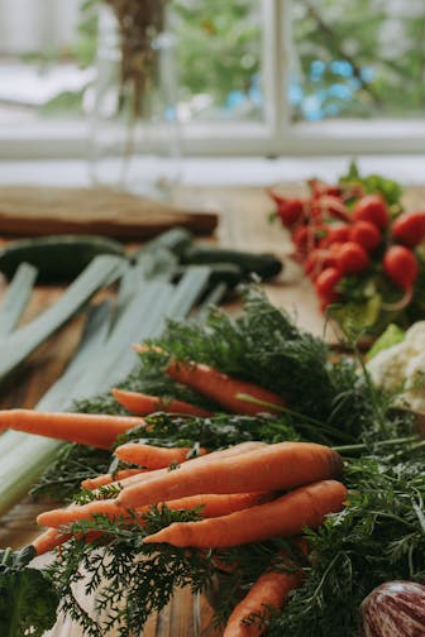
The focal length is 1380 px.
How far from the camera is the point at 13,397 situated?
1538 mm

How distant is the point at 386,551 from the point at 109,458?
363 mm

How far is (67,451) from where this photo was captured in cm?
129

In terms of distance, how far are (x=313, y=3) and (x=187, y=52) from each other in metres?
0.26

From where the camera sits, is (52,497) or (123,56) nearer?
(52,497)

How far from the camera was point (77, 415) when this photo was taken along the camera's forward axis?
1252 mm

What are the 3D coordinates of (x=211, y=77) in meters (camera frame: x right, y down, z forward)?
(0.00, -0.47, 2.66)

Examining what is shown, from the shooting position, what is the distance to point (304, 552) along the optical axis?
1.05 m

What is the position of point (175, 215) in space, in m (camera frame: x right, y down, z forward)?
(-0.06, -0.15, 2.06)

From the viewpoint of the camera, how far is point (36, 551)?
105 centimetres

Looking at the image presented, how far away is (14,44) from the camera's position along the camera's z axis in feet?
8.75

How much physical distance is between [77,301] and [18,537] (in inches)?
19.5

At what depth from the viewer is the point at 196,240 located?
6.76 ft

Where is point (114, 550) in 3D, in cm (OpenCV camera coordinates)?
(-7, 17, 102)

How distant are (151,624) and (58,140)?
1.68 m

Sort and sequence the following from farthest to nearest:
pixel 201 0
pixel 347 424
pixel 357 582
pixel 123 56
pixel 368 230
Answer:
pixel 201 0
pixel 123 56
pixel 368 230
pixel 347 424
pixel 357 582

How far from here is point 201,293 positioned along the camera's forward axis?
1.81 meters

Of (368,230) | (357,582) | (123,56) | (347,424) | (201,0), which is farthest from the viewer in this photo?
(201,0)

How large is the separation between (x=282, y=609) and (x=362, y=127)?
1.82m

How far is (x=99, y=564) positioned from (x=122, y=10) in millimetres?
1279

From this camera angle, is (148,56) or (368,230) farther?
(148,56)

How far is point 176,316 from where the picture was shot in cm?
162
